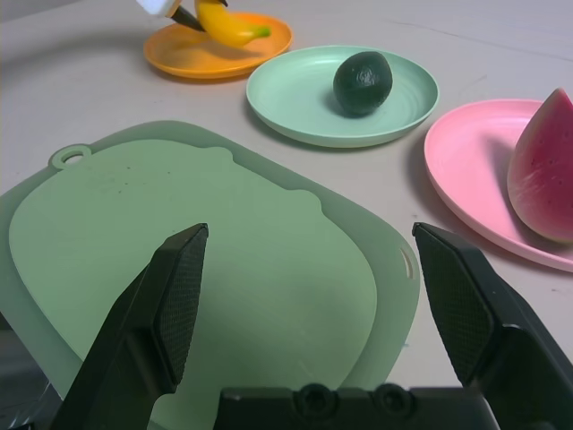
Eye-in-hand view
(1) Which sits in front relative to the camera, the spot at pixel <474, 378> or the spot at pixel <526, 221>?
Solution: The spot at pixel <474, 378>
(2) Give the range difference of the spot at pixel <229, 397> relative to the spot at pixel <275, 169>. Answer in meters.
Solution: About -0.249 meters
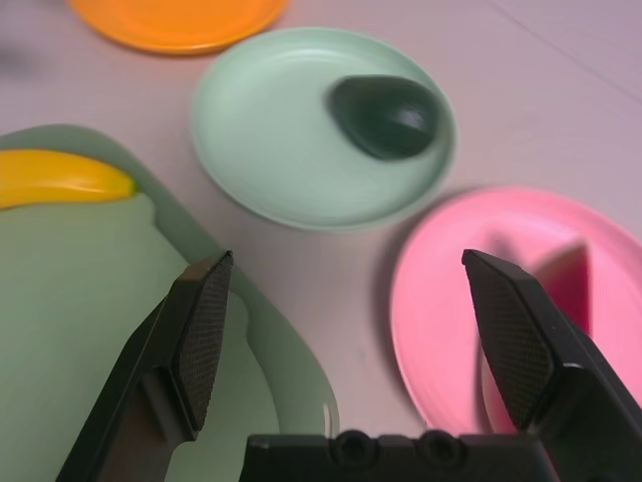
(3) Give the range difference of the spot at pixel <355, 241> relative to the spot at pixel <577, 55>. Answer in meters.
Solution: About -0.111 meters
